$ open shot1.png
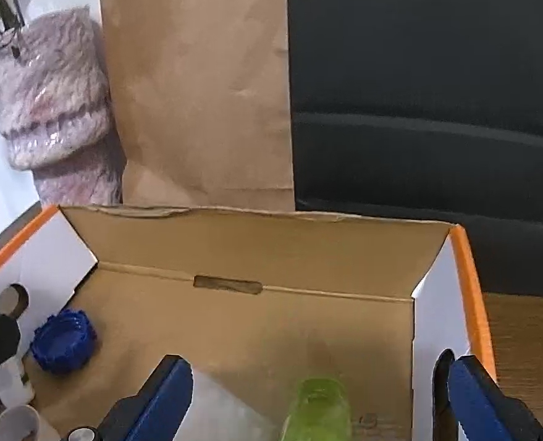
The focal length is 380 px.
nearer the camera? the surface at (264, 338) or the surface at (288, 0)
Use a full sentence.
Of the surface at (288, 0) and the surface at (264, 338), the one nearer the lens is the surface at (288, 0).

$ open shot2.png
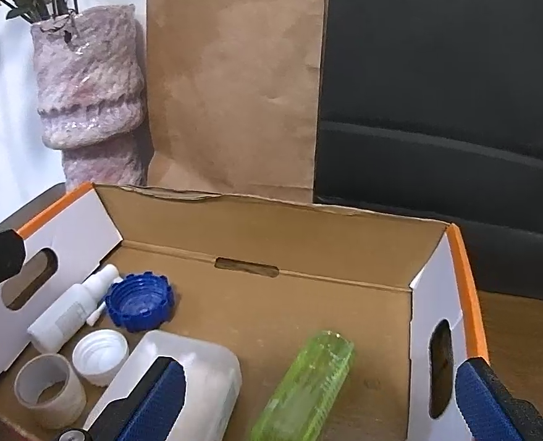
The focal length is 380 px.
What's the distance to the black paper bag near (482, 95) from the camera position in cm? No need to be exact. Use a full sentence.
Seen from the camera, the black paper bag near (482, 95) lies at a depth of 23 cm.

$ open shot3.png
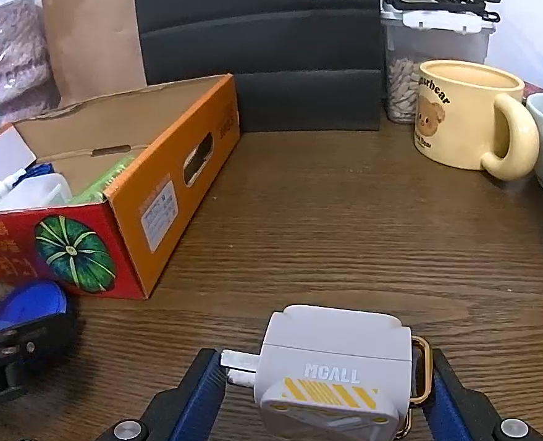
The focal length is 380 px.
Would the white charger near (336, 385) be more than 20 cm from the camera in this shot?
no

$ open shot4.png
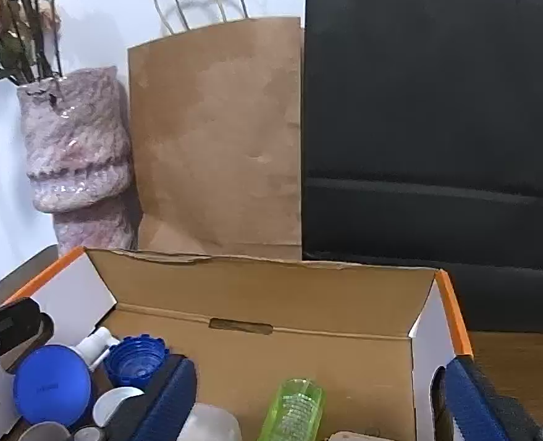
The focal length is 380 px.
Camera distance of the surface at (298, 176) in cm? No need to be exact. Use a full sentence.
Along the camera's viewing axis, the surface at (298, 176) is 34 cm out.

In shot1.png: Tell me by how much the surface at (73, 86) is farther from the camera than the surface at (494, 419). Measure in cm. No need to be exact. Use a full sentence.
The offset in depth of the surface at (73, 86) relative to the surface at (494, 419) is 25 cm.

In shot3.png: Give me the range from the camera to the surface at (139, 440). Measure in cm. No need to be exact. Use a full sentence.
The surface at (139, 440) lies at roughly 7 cm from the camera.

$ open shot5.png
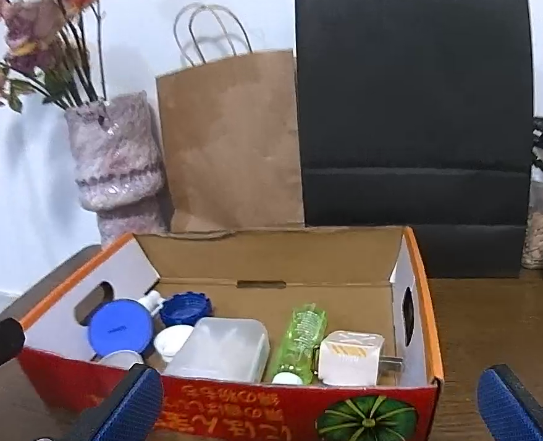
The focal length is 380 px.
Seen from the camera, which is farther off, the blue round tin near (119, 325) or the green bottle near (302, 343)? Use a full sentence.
Of the two, the blue round tin near (119, 325) and the green bottle near (302, 343), the farther is the blue round tin.

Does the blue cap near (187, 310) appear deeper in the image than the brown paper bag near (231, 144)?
no

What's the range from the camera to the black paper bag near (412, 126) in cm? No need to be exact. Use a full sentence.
The depth of the black paper bag near (412, 126) is 36 cm.

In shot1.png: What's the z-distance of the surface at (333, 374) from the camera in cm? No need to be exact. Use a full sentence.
The distance from the camera to the surface at (333, 374) is 21 cm.

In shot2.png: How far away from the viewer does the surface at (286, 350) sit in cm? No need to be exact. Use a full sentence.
Relative to the camera, the surface at (286, 350) sits at a depth of 25 cm.

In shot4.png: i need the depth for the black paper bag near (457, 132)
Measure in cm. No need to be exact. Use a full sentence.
Measured from the camera, the black paper bag near (457, 132) is 25 cm away.

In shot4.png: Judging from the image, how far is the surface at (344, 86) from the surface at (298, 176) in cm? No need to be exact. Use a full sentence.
The 3D distance between the surface at (344, 86) and the surface at (298, 176) comes to 10 cm.

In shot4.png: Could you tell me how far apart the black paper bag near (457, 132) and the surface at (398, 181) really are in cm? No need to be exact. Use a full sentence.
The direct distance between the black paper bag near (457, 132) and the surface at (398, 181) works out to 6 cm.

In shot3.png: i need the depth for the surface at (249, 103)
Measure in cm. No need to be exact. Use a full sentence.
The distance between the lens and the surface at (249, 103) is 38 cm.

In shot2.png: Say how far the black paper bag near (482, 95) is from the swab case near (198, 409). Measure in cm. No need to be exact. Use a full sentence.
In the real scene, the black paper bag near (482, 95) and the swab case near (198, 409) are separated by 27 cm, point to point.

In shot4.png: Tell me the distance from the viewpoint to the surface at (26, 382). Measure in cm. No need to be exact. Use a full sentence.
The surface at (26, 382) is at a depth of 21 cm.

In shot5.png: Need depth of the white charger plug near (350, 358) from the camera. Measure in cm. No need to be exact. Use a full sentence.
The distance from the camera to the white charger plug near (350, 358) is 24 cm.

